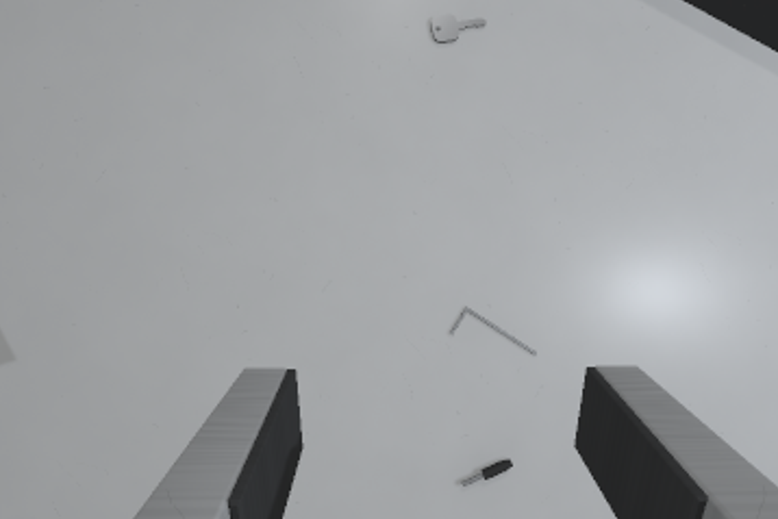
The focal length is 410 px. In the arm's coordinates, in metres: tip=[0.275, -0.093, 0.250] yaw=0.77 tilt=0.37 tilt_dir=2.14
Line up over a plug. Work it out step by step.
Plug: pixel (490, 472)
Where the gripper would land: (382, 325)
Gap right in the picture: about 0.083 m
Gap up in the picture: about -0.114 m
Picture right, in the arm's axes = (cos(yaw), sin(yaw)) = (cos(0.77), sin(0.77)) = (0.718, 0.696)
Picture up, in the arm's axes = (-sin(yaw), cos(yaw)) = (-0.696, 0.718)
Move = gap right * picture right + gap up * picture up = 0.083 * (0.718, 0.696) + (-0.114) * (-0.696, 0.718) = (0.139, -0.024) m
Target = tip + move = (0.275, -0.093) + (0.139, -0.024) = (0.414, -0.117) m
Distance to move = sqrt(0.139^2 + (-0.024)^2) = 0.141 m
Lined up to begin with (within 0.02 m)? 0.141 >= 0.02, so no
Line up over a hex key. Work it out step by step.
Hex key: pixel (492, 326)
Where the gripper would land: (382, 325)
Gap right in the picture: about 0.088 m
Gap up in the picture: about -0.002 m
Picture right, in the arm's axes = (cos(yaw), sin(yaw)) = (cos(0.77), sin(0.77)) = (0.718, 0.696)
Picture up, in the arm's axes = (-sin(yaw), cos(yaw)) = (-0.696, 0.718)
Move = gap right * picture right + gap up * picture up = 0.088 * (0.718, 0.696) + (-0.002) * (-0.696, 0.718) = (0.065, 0.060) m
Target = tip + move = (0.275, -0.093) + (0.065, 0.060) = (0.340, -0.033) m
Distance to move = sqrt(0.065^2 + 0.060^2) = 0.088 m
Lined up to begin with (within 0.02 m)? 0.088 >= 0.02, so no
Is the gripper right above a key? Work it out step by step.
Key: pixel (450, 27)
Where the gripper would land: (382, 325)
Gap right in the picture: about 0.057 m
Gap up in the picture: about 0.247 m
Picture right, in the arm's axes = (cos(yaw), sin(yaw)) = (cos(0.77), sin(0.77)) = (0.718, 0.696)
Picture up, in the arm's axes = (-sin(yaw), cos(yaw)) = (-0.696, 0.718)
Move = gap right * picture right + gap up * picture up = 0.057 * (0.718, 0.696) + 0.247 * (-0.696, 0.718) = (-0.131, 0.217) m
Target = tip + move = (0.275, -0.093) + (-0.131, 0.217) = (0.144, 0.124) m
Distance to move = sqrt((-0.131)^2 + 0.217^2) = 0.253 m
Lined up (within 0.02 m)? 0.253 >= 0.02, so no
